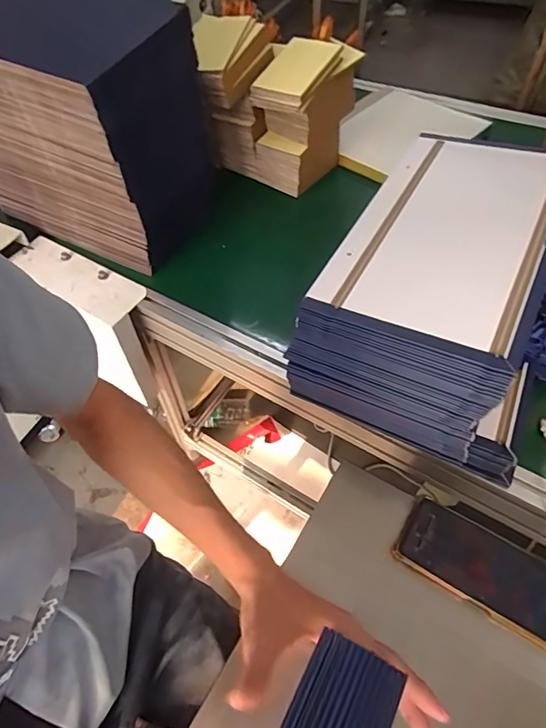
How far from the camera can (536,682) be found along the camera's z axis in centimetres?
44.1

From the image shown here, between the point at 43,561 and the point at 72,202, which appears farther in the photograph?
the point at 72,202

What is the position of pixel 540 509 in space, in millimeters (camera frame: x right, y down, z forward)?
(313, 172, 562)

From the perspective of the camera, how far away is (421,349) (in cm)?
44.6

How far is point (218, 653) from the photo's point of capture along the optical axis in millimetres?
498

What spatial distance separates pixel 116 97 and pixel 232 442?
38.34 inches

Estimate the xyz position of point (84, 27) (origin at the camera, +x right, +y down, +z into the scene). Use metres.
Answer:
(-0.293, -0.520, 0.700)

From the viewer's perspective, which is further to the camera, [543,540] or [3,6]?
[3,6]

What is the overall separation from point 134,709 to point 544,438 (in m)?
0.571

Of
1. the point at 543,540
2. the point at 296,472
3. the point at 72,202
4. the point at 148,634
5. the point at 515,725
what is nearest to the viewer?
the point at 515,725

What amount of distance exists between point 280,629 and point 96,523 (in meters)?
0.284

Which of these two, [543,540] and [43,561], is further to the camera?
[543,540]

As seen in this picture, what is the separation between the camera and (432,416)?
1.605 ft

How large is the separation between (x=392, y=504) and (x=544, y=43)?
5.832ft

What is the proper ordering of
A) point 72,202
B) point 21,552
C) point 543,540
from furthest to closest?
point 72,202 → point 543,540 → point 21,552

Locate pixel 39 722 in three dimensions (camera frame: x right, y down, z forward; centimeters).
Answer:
(-19.6, 30.1, 36.8)

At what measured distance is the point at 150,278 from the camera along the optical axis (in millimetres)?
801

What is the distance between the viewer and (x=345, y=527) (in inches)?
20.83

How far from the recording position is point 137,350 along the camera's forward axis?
0.832 metres

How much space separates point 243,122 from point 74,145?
1.125ft

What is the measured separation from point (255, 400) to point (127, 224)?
788 mm

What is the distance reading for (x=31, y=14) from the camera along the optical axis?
70.7 centimetres

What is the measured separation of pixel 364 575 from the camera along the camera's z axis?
1.668ft
